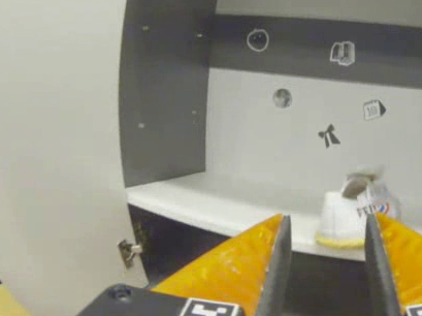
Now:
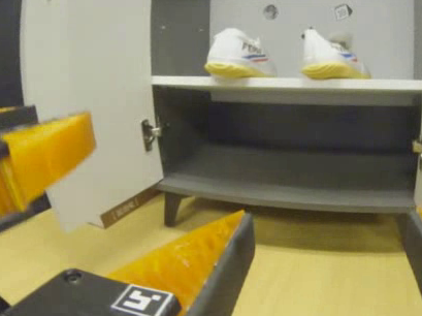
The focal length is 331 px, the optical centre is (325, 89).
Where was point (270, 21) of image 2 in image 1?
[281, 109]
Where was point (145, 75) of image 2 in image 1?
[116, 196]
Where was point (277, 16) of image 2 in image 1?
[289, 103]
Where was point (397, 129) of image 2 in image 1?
hidden
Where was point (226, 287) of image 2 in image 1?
on the gripper
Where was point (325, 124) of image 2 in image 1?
hidden
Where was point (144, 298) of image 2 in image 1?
on the gripper
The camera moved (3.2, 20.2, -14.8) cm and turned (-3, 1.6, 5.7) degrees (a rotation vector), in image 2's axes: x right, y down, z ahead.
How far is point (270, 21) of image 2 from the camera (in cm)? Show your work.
Same point in image 1: (281, 109)
Lens distortion: too large to triangulate
Depth: about 76.4 cm
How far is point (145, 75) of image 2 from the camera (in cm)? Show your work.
Same point in image 1: (116, 196)
Lens distortion: too large to triangulate
Depth: about 51.6 cm
